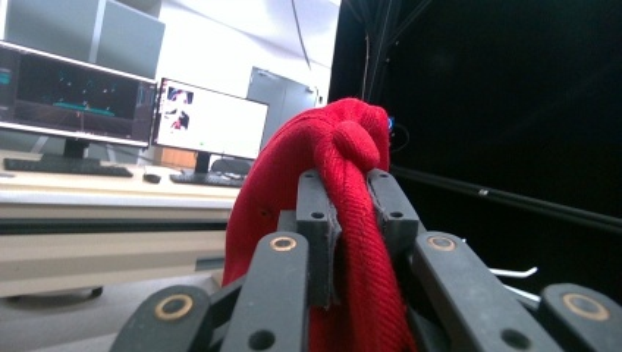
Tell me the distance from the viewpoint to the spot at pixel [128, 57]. 2.01 m.
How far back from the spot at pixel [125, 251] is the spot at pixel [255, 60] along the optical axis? 2.48 m.
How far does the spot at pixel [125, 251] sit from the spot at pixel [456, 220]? 1.36 m.
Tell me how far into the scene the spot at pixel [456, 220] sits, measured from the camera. 1.25 m.
